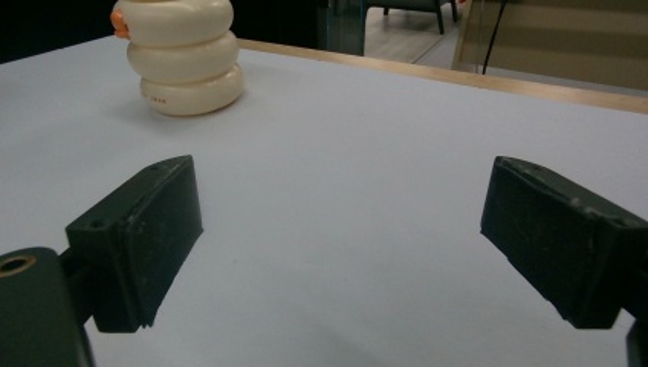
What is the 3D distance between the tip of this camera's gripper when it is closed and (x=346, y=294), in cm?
6.9

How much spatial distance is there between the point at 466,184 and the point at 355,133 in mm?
104

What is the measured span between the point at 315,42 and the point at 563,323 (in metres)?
1.509

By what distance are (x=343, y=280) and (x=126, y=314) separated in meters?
0.118

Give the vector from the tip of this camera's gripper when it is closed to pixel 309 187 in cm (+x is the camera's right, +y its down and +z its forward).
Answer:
(-1.8, -0.6, 12.0)

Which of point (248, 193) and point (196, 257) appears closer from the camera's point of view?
point (196, 257)

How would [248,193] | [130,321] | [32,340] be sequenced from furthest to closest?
[248,193]
[130,321]
[32,340]

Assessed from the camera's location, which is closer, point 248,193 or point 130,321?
point 130,321

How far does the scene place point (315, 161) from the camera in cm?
25.8

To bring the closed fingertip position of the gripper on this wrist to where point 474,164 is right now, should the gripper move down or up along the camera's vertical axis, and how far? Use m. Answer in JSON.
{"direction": "up", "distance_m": 0.023}

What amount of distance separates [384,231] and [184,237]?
5.18 inches

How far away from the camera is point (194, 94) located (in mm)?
304

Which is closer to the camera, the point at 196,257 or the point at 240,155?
the point at 196,257

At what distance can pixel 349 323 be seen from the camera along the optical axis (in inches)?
5.97

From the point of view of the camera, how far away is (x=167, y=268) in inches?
3.11

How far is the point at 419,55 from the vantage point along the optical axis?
2.466 metres

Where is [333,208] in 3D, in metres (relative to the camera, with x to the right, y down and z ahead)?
(0.007, 0.016, 0.214)

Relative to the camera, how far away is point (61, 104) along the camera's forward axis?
361 mm

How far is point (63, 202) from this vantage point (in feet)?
0.753

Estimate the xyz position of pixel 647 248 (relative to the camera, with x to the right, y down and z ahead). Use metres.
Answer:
(0.060, 0.012, 0.061)

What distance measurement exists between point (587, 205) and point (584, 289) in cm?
1.7

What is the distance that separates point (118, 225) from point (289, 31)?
1.448 m

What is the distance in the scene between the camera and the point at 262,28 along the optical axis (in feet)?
4.147

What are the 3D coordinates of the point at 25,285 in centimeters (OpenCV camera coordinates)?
(-4.9, 1.7, 5.4)

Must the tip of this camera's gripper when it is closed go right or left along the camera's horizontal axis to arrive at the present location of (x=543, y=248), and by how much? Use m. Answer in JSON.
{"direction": "right", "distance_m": 0.042}

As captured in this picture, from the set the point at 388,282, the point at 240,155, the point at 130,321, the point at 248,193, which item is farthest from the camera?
the point at 240,155

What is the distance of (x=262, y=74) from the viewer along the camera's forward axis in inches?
16.29
